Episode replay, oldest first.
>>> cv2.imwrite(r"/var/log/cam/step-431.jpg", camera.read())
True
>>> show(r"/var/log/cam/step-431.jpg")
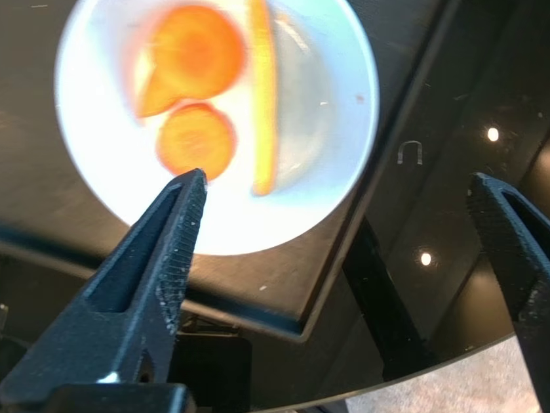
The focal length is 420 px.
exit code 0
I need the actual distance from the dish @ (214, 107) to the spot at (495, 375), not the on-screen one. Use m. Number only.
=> 0.810
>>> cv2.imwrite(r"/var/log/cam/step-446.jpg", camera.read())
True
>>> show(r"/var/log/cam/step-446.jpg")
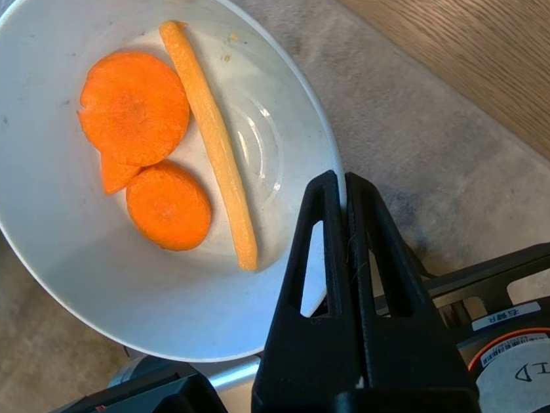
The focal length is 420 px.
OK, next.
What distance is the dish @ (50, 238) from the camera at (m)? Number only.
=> 0.152
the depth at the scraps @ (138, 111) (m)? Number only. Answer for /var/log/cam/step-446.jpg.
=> 0.151
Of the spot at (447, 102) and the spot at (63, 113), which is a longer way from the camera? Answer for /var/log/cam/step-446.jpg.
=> spot at (447, 102)
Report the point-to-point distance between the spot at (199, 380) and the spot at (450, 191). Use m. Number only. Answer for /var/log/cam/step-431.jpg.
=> 0.190
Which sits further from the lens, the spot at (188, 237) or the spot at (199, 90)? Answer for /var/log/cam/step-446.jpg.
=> spot at (188, 237)
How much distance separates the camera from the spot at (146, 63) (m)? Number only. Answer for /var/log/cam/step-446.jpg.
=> 0.145
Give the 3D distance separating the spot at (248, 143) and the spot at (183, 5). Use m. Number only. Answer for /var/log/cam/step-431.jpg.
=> 0.071
